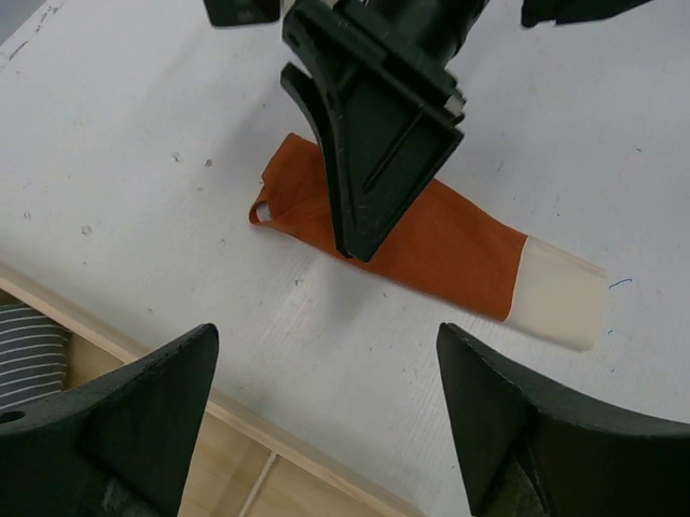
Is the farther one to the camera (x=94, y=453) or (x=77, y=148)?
(x=77, y=148)

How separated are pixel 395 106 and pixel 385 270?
0.501ft

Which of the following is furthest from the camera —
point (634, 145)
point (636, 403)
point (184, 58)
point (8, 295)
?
point (634, 145)

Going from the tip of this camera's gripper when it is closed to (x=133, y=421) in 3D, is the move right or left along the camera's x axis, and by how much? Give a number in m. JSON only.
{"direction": "left", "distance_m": 0.038}

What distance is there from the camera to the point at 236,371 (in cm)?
31.0

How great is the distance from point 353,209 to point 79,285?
23.4 cm

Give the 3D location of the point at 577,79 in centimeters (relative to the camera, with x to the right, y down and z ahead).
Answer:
(22.0, -17.9, 40.6)

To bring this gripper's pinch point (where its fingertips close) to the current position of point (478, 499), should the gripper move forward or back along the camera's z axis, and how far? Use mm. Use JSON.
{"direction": "back", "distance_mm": 43}

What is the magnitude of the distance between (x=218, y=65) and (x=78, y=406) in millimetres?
362

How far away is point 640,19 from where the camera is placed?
43.3 cm

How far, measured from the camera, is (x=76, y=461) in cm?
6.9

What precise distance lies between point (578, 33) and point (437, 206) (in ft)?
0.83

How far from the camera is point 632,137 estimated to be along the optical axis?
39.7 cm

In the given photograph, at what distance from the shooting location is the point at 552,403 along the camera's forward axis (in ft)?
0.26

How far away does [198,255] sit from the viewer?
32.8 centimetres

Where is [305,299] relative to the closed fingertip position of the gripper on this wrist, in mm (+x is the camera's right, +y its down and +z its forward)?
(-28, 5, 180)

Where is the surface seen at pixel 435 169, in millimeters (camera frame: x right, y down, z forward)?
(41, -46, 208)

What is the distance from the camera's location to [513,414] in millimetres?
84

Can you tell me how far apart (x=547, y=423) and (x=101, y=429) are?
0.261 feet

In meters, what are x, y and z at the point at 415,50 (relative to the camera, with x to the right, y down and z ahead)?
(0.031, -0.102, 0.201)

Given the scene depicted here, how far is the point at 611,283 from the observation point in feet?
1.18

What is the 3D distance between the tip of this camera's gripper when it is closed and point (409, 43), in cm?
14.4

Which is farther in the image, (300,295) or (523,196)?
(523,196)

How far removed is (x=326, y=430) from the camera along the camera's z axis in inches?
12.08

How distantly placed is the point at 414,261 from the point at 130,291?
0.720 ft

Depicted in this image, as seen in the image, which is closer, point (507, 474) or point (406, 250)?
point (507, 474)

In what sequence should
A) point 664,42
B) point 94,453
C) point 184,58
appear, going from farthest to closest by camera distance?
point 664,42
point 184,58
point 94,453
